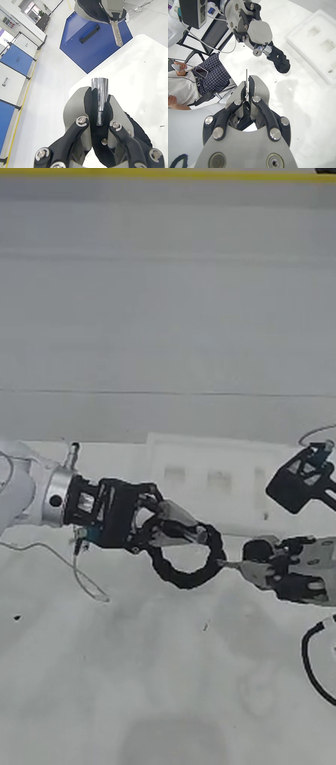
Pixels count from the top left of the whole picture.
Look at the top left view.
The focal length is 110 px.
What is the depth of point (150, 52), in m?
0.510
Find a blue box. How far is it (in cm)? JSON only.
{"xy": [87, 37], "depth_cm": 62.7}
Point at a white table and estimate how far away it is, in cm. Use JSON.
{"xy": [166, 85], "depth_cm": 39.2}
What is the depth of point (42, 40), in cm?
541.3
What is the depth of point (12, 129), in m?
2.730
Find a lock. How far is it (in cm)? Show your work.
Pixel: (99, 94)
Endpoints: (99, 77), (99, 125)
Apparent size = 125 − 77 = 48 px
True size ≈ 4.9 cm
Depth = focal length × true size ÷ apparent size = 110 × 4.9 ÷ 48 = 11.2 cm
